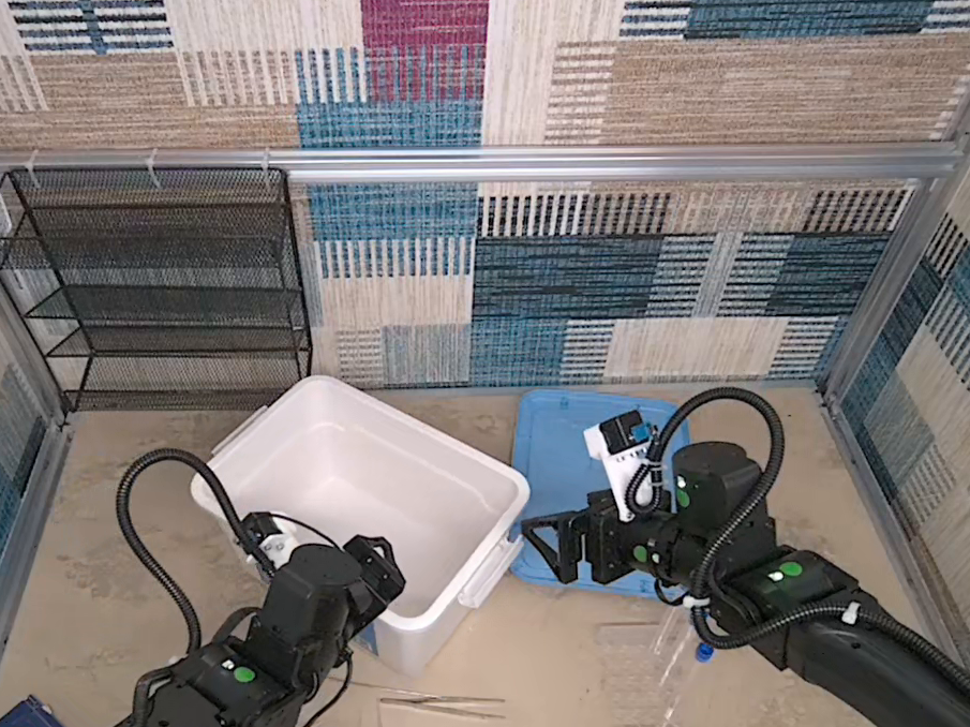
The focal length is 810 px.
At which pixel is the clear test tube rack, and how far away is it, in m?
(650, 702), 0.909 m
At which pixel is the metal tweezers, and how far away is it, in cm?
(449, 703), 91.8 cm
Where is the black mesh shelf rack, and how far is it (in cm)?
(109, 269), 110.6 cm
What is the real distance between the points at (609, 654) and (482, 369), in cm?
50.2
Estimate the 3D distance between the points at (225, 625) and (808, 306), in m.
0.97
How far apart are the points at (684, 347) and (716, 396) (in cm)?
59.8
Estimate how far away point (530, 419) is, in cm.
120.1
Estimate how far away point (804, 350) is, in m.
1.25
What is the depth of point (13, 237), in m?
0.95
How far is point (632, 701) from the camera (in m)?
0.91
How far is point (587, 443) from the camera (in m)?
0.75
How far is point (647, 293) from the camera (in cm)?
116.6
